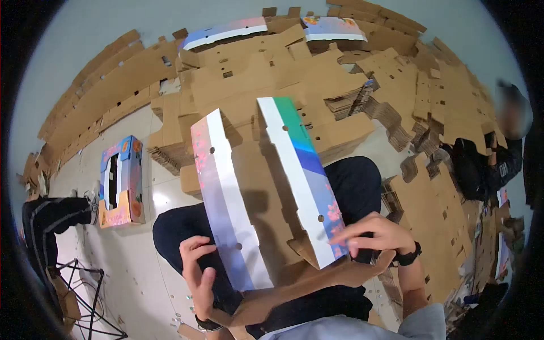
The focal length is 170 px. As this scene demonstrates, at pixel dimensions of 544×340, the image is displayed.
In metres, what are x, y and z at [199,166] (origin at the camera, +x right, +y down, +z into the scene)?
(-0.157, 0.000, 0.351)

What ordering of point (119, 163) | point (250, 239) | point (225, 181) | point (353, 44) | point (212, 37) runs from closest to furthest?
point (250, 239)
point (225, 181)
point (119, 163)
point (212, 37)
point (353, 44)

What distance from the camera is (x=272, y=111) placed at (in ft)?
1.23

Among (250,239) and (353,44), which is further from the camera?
(353,44)

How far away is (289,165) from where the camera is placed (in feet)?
1.09

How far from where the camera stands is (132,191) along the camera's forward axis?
53.0 centimetres

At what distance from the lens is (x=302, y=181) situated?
12.90 inches

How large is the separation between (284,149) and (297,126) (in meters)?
0.07

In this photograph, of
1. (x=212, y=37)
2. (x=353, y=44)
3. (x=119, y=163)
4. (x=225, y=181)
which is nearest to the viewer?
(x=225, y=181)

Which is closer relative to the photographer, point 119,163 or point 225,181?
point 225,181

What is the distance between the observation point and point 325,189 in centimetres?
33.9

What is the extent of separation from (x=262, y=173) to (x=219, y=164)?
13.4 cm

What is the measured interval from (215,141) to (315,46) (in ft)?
2.68

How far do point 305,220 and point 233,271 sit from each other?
0.17 metres

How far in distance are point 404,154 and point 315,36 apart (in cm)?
78.6

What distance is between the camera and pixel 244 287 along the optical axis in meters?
0.28

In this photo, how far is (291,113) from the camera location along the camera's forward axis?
390 millimetres

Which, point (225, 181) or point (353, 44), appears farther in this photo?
point (353, 44)

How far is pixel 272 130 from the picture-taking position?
35.3cm

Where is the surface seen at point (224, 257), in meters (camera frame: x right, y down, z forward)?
(-0.094, 0.179, 0.298)

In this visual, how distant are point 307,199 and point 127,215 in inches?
25.80

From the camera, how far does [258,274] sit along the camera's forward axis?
27.0cm

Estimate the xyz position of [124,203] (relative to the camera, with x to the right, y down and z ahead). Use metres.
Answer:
(-0.585, 0.147, 0.484)
